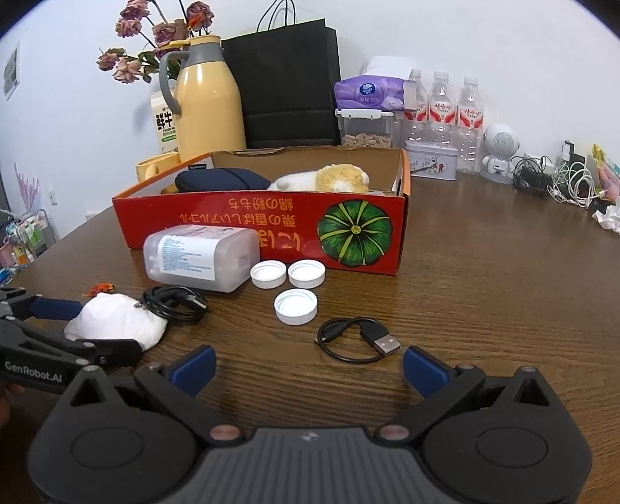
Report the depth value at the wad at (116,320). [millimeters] It's about 183 millimeters away.
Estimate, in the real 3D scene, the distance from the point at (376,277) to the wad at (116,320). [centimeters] Roughly 21.4 centimeters.
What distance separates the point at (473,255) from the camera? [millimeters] Maybe 262 millimeters.
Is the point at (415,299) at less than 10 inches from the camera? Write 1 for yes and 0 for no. 1
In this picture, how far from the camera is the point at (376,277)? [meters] 0.239 meters, roughly.
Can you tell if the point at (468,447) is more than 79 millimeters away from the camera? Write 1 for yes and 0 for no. 0
